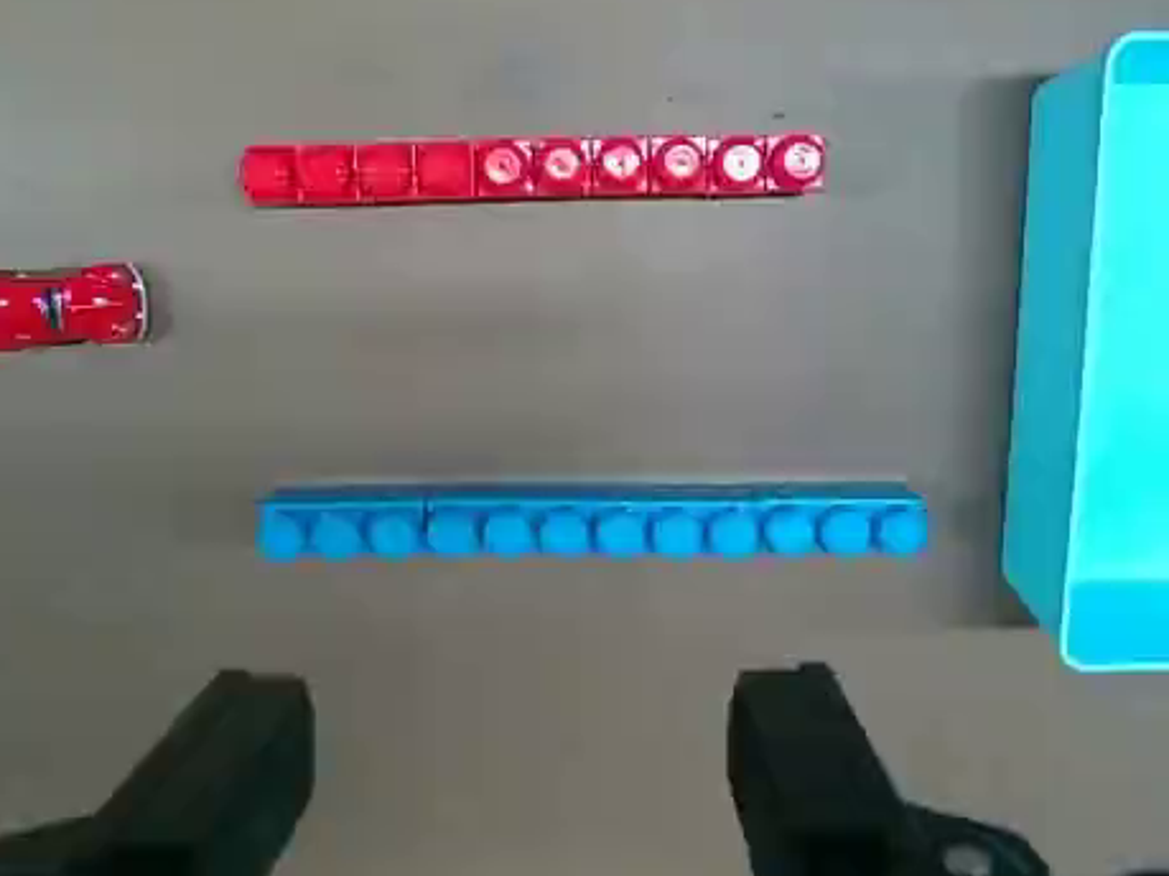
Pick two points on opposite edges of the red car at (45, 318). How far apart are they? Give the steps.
Physical size ≈ 4.2 cm
Edge pixels: (42, 269), (47, 346)
Apparent size = √((47 − 42)² + (346 − 269)²) = 77 px
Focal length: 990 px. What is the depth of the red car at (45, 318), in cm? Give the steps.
Depth = focal length × physical size ÷ apparent size = 990 × 4.2 ÷ 77 = 54.0 cm
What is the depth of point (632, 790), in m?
0.611
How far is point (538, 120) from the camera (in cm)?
54.4
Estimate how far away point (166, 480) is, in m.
0.584
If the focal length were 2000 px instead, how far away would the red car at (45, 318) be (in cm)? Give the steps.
Depth = focal length × physical size ÷ apparent size = 2000 × 4.2 ÷ 77 = 109.1 cm
